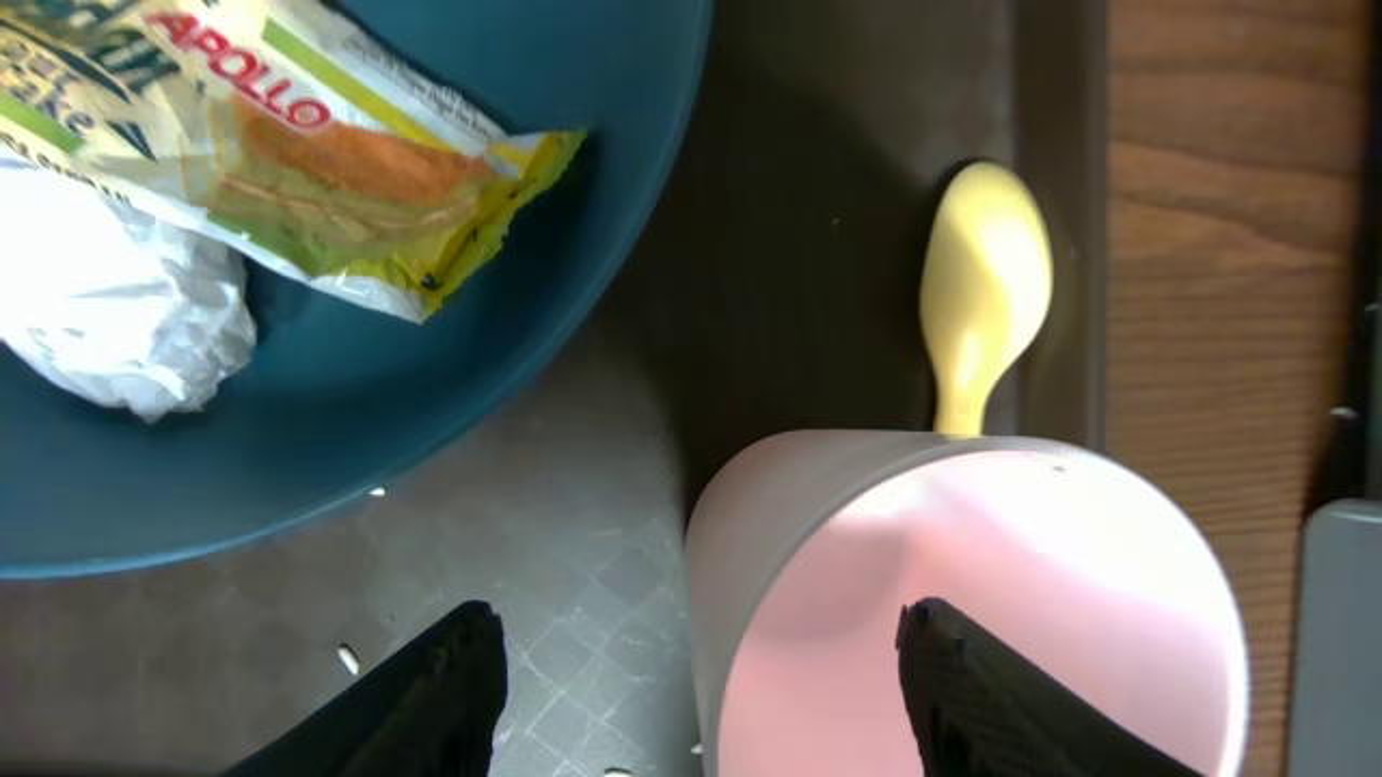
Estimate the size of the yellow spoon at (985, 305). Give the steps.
True size ~ 5.9 cm
Opposite edges: (985, 162), (985, 404)
Size in pixels = 404 - 162 = 242 px
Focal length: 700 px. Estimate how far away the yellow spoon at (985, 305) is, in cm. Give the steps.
Depth = focal length * true size / size in pixels = 700 * 5.9 / 242 = 17.1 cm
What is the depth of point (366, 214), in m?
0.127
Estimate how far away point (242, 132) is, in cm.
12.7
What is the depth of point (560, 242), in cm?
12.9
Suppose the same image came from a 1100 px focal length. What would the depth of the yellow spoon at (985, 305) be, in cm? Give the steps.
Depth = focal length * true size / size in pixels = 1100 * 5.9 / 242 = 26.8 cm
